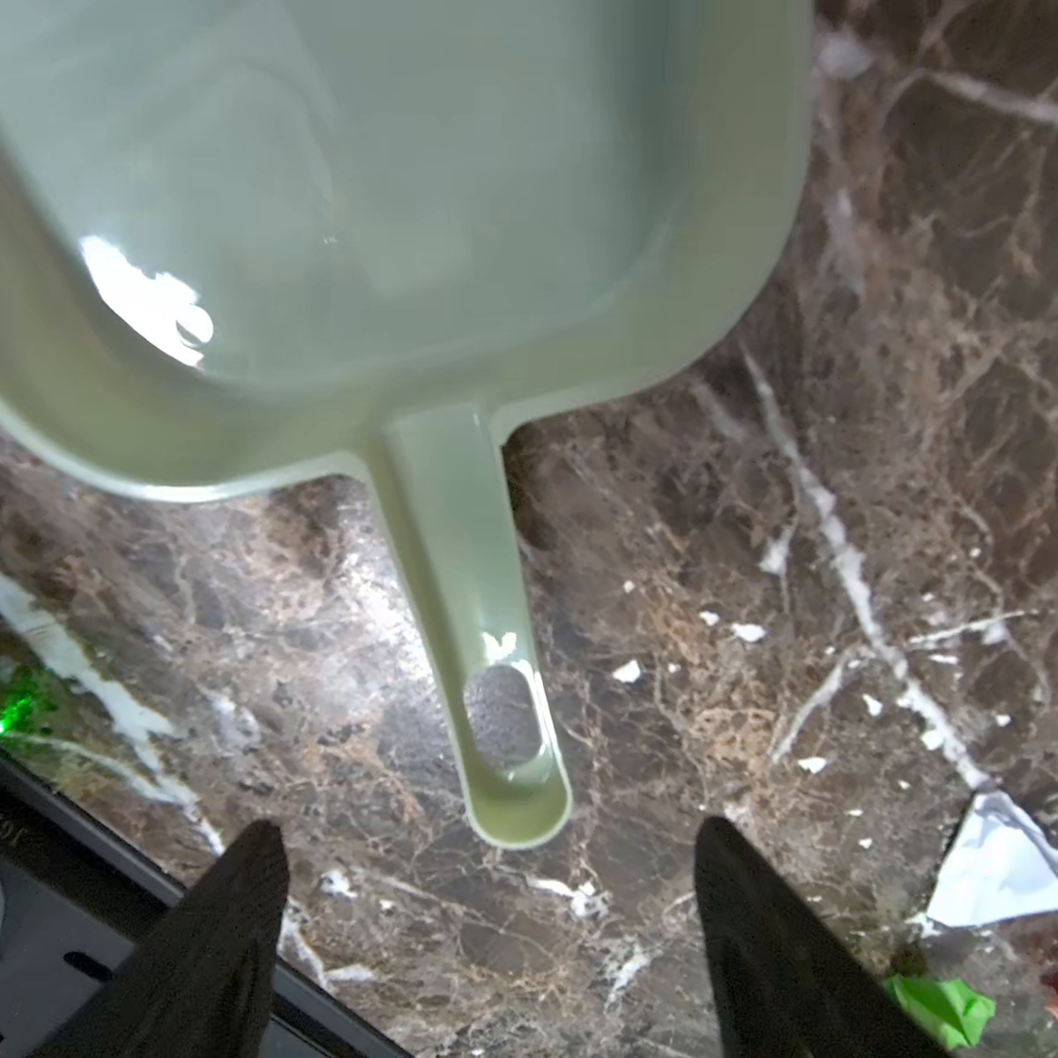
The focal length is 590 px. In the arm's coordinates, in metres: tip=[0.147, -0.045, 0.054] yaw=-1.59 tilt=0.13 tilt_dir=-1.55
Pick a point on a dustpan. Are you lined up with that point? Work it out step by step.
Dustpan: at (296, 210)
Where the gripper would land: (450, 645)
Gap right in the picture ≈ -0.023 m
Gap up in the picture ≈ 0.086 m
Picture right, in the arm's axes = (cos(yaw), sin(yaw)) = (cos(-1.59), sin(-1.59)) = (-0.019, -1.000)
Picture up, in the arm's axes = (-sin(yaw), cos(yaw)) = (1.000, -0.019)
Move = gap right × picture right + gap up × picture up = -0.023 × (-0.019, -1.000) + 0.086 × (1.000, -0.019) = (0.086, 0.021) m
New position = tip + move = (0.147, -0.045) + (0.086, 0.021) = (0.233, -0.024) m
Length of the move = √(0.086² + 0.021²) = 0.089 m
Lined up (within 0.02 m)? 0.089 ≥ 0.02, so no
